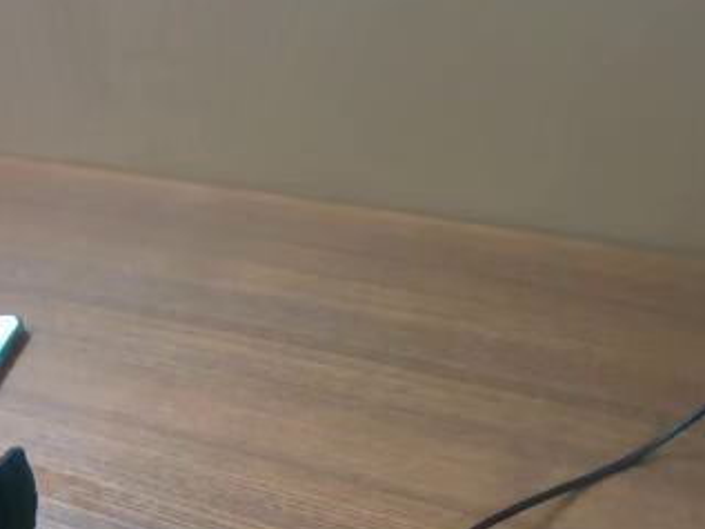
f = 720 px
[INFO] depth of the point at (x=45, y=183): 70.5 cm
[INFO] measured depth of the point at (x=657, y=334): 47.1 cm
[INFO] Euclidean distance the point at (x=285, y=283) to the point at (x=657, y=334): 25.9 cm
[INFO] depth at the point at (x=285, y=283): 53.0 cm
[INFO] the point at (x=92, y=214) to the point at (x=45, y=183) straight line: 10.1 cm
[INFO] the point at (x=392, y=41) range from camera: 58.9 cm
[INFO] nearer item, the point at (x=381, y=456) vs the point at (x=92, y=214): the point at (x=381, y=456)
